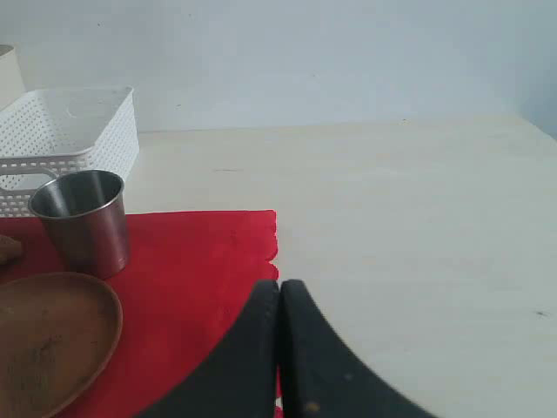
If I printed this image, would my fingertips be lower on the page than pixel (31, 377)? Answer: No
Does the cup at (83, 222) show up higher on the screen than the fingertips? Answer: Yes
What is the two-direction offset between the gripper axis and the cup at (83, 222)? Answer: 15.6 centimetres left; 7.2 centimetres down
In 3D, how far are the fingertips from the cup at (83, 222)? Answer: About 28.0 centimetres
